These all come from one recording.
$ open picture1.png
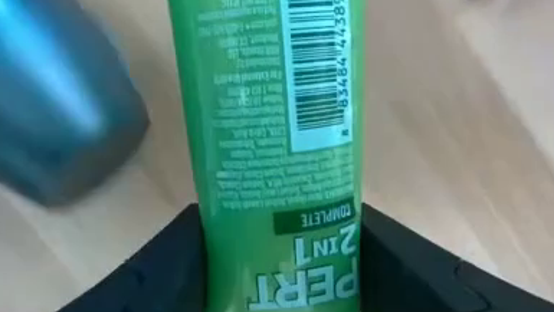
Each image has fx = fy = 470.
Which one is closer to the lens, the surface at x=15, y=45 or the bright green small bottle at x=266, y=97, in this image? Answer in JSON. {"result": "bright green small bottle at x=266, y=97"}
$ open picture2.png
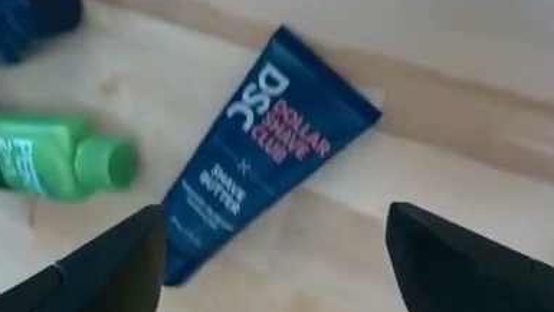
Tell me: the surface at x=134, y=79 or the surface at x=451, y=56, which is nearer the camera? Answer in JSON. {"result": "surface at x=451, y=56"}
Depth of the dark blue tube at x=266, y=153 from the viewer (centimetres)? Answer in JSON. {"result_cm": 17}
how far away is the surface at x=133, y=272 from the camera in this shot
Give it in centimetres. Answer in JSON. {"result_cm": 8}
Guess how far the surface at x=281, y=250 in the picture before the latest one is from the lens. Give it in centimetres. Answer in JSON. {"result_cm": 8}
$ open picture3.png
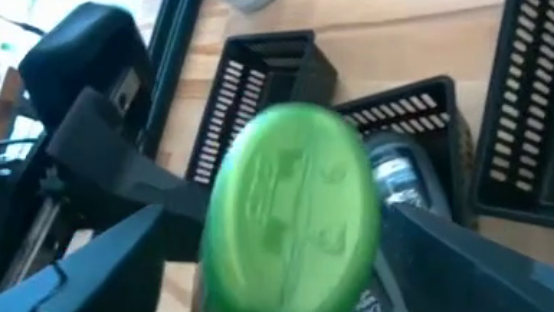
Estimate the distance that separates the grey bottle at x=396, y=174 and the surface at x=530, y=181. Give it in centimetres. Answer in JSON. {"result_cm": 7}
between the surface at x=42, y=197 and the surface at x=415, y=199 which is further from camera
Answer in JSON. {"result": "surface at x=415, y=199"}
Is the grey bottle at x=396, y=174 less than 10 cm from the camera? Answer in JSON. {"result": false}
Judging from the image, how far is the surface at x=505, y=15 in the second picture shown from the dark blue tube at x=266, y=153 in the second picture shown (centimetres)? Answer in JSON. {"result_cm": 9}
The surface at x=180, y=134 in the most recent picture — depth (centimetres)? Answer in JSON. {"result_cm": 55}
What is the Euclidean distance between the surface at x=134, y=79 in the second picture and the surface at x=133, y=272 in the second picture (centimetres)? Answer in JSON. {"result_cm": 13}
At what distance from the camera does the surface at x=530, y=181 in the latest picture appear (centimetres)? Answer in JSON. {"result_cm": 26}
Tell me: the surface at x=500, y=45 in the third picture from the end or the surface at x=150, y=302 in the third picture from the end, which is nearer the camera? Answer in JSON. {"result": "surface at x=150, y=302 in the third picture from the end"}
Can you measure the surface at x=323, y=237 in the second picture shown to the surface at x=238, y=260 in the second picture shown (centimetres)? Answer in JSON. {"result_cm": 4}
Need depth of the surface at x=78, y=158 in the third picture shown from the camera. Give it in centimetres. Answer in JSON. {"result_cm": 13}
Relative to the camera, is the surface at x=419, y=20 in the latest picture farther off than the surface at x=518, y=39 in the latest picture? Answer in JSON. {"result": true}
